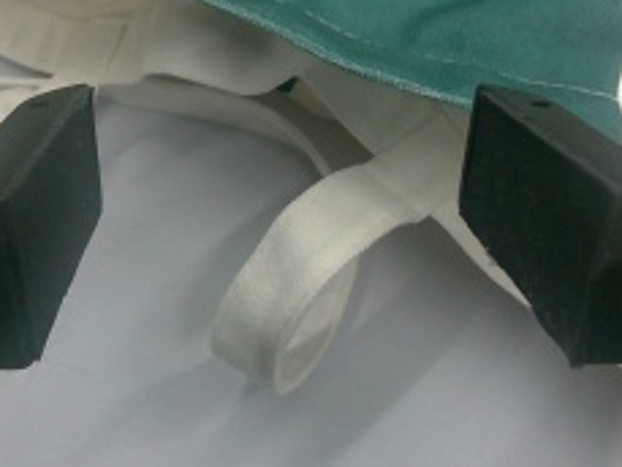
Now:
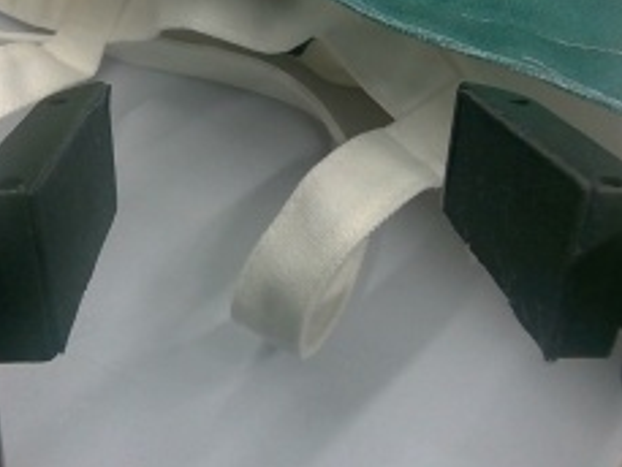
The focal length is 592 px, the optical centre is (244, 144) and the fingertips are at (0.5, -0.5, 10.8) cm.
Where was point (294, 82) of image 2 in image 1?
[281, 120]
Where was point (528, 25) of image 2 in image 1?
[490, 65]
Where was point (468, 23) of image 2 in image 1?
[430, 64]
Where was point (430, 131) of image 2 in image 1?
[409, 166]
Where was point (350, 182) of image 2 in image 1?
[323, 219]
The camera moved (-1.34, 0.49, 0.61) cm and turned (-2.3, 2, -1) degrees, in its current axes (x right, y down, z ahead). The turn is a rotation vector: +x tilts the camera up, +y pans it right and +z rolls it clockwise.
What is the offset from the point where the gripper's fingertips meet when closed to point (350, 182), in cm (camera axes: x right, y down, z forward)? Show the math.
In image 1: (323, 219)
Lens distortion: small
Without the rotation = (323, 219) rotated by (2.3, -2, 1) degrees = (301, 196)
Parallax in x = 301 - 350 = -49 px
Pixels from centre = 301 - 244 = 57 px
Depth = (focal length * move right - pixels from centre * move ahead) / parallax = (592 * (-1.34) - 57 * 0.61) / (-49) = (-793.28 - 34.77) / (-49) = -828.05 / (-49) = 16.9 cm
Right of the camera = (x - centre x) * depth / focal length = (350 - 244) * 16.9 / 592 = 3.0 cm
Down from the camera = (y - centre y) * depth / focal length = (182 - 144) * 16.9 / 592 = 1.1 cm
Offset = (right, down, depth) - fingertips = (3.0, 1.1, 16.9) - (0.5, -0.5, 10.8) = (2.5, 1.6, 6.1) cm
Is that point where the fingertips would close? no
